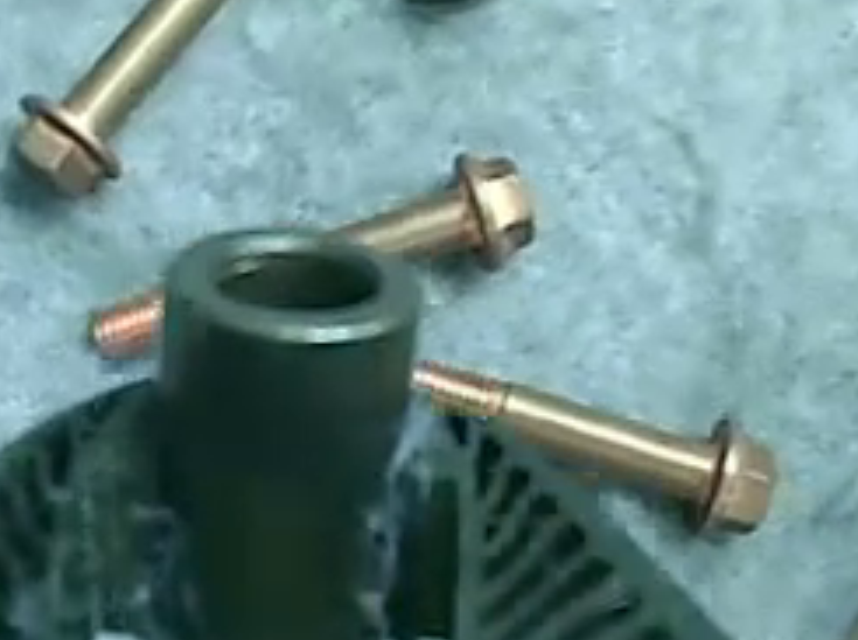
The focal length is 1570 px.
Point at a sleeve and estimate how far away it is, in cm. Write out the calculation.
Pixel: (281, 347)
Edge pixels: (165, 486), (392, 503)
Size in pixels = √((392 - 165)² + (503 - 486)²) = 228 px
Actual size ≈ 1.6 cm
Distance = focal length · actual size / size in pixels = 1570 · 1.6 / 228 = 11.0 cm
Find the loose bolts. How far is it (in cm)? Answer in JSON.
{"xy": [586, 442], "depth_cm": 25.8}
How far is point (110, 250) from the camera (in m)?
0.266
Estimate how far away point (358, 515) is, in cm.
11.3
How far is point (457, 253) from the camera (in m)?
0.265
